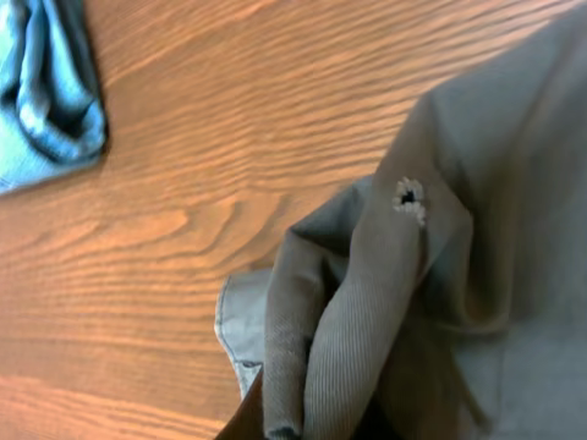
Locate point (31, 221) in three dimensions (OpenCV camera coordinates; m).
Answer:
(-0.208, 0.002, 0.326)

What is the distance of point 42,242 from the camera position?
0.319 meters

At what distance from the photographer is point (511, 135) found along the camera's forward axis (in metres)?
0.124

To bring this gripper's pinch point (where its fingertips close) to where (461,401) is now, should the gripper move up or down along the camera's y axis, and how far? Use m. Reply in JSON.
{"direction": "down", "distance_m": 0.031}

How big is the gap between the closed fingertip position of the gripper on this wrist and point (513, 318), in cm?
7.7

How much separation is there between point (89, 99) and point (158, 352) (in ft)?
0.532

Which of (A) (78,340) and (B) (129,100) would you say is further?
(A) (78,340)

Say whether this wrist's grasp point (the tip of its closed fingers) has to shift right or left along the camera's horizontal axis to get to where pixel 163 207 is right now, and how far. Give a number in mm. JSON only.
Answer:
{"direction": "left", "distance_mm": 81}

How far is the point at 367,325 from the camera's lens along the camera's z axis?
74mm

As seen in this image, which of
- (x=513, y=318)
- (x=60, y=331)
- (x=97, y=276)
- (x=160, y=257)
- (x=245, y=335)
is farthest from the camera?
(x=60, y=331)

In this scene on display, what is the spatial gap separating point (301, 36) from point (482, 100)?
0.091 m

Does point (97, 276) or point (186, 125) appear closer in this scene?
point (186, 125)

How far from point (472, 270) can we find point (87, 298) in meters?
0.265

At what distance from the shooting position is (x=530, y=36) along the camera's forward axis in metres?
0.131

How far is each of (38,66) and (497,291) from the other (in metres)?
0.263

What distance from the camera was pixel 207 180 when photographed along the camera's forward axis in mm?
219

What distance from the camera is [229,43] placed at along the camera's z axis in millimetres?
204

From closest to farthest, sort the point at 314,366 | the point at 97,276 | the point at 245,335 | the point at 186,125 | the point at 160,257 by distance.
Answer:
the point at 314,366, the point at 245,335, the point at 186,125, the point at 160,257, the point at 97,276

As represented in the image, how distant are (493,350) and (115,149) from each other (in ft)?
0.790

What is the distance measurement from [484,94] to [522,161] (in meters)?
0.025

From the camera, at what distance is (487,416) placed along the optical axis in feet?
0.447

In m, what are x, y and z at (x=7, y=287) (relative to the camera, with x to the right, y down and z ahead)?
(-0.248, 0.059, 0.357)

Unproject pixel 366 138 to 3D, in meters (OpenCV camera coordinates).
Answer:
(0.031, -0.035, 0.168)

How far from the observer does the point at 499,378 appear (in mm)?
132

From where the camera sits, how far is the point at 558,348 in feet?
0.400

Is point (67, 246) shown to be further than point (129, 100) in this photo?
Yes

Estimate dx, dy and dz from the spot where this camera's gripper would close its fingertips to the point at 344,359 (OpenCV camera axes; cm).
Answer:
(0.5, -0.9, -2.4)
